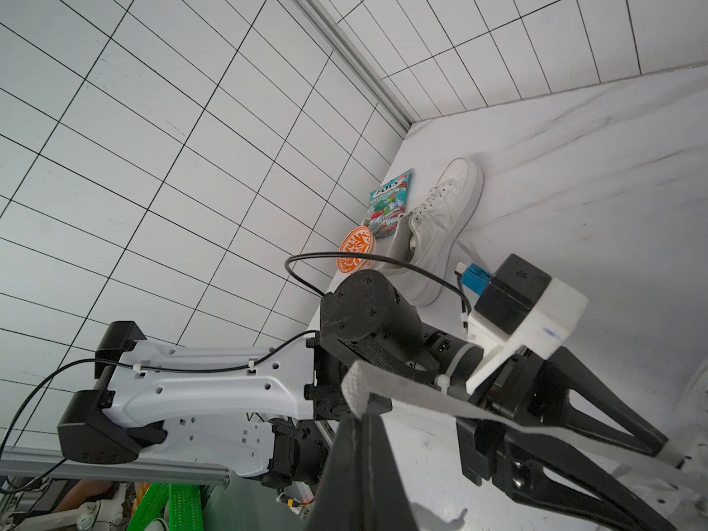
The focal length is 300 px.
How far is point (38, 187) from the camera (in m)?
0.519
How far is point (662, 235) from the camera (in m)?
0.350
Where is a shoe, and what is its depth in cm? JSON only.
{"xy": [431, 226], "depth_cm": 51.6}
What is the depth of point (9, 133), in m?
0.491
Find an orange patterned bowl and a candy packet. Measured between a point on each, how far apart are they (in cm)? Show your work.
Orange patterned bowl: pixel (358, 241), depth ~ 71.9 cm
Candy packet: pixel (388, 198), depth ~ 73.7 cm
Difference in the image plane ~ 12.3 cm
Depth difference = 73.7 - 71.9 = 1.8 cm
Total distance = sqrt(difference in the image plane**2 + depth difference**2) = sqrt(12.3**2 + 1.8**2) = 12.4 cm
